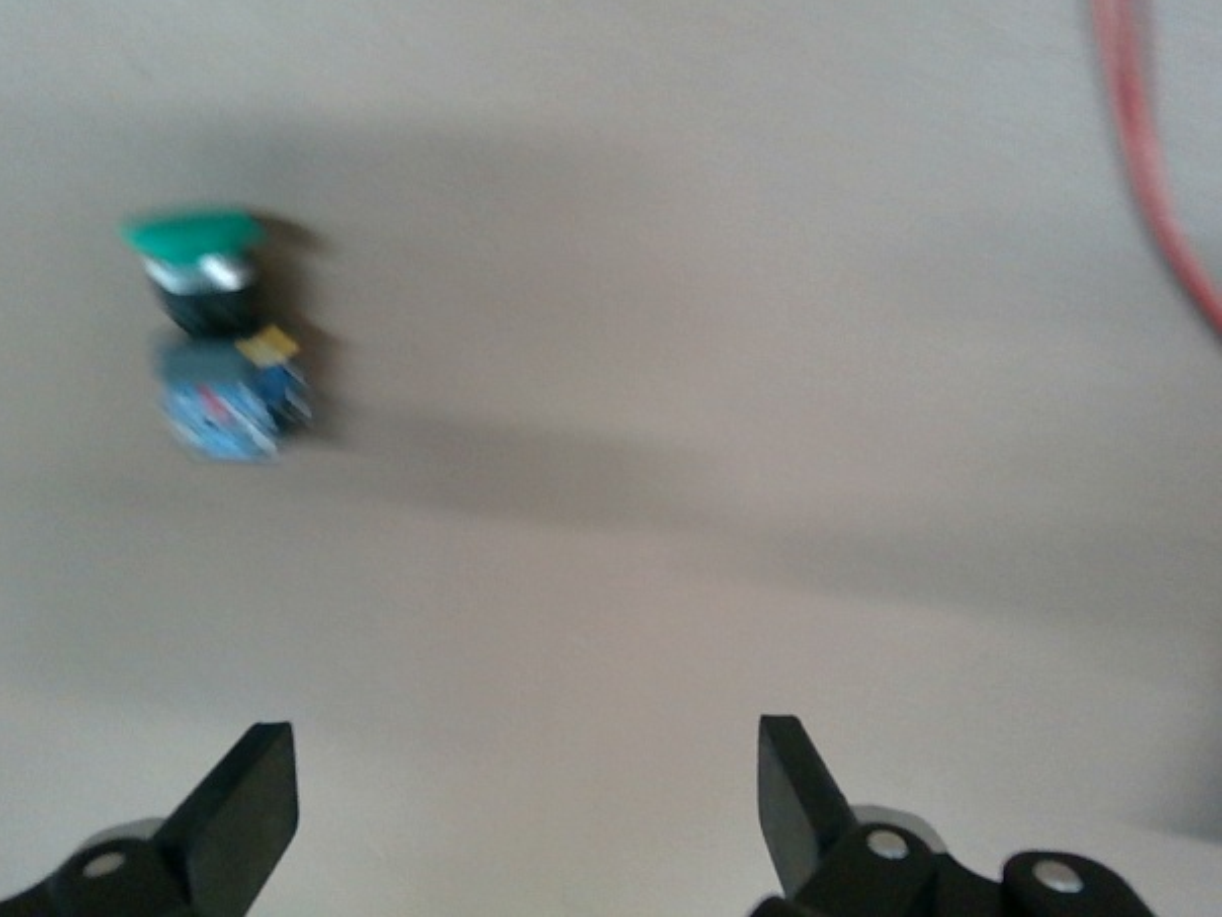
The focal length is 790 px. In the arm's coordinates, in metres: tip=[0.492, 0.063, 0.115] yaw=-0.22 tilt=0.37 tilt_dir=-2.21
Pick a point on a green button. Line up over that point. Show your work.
Green button: at (197, 239)
Where the gripper would land: (605, 469)
Error right in the image ≈ -0.121 m
Error up in the image ≈ 0.085 m
Image right, in the arm's axes = (cos(yaw), sin(yaw)) = (cos(-0.22), sin(-0.22)) = (0.976, -0.218)
Image up, in the arm's axes = (-sin(yaw), cos(yaw)) = (0.218, 0.976)
Move = error right × image right + error up × image up = -0.121 × (0.976, -0.218) + 0.085 × (0.218, 0.976) = (-0.100, 0.109) m
New position = tip + move = (0.492, 0.063) + (-0.100, 0.109) = (0.392, 0.172) m
Length of the move = √((-0.100)² + 0.109²) = 0.148 m
Already lined up (within 0.02 m)? 0.148 ≥ 0.02, so no
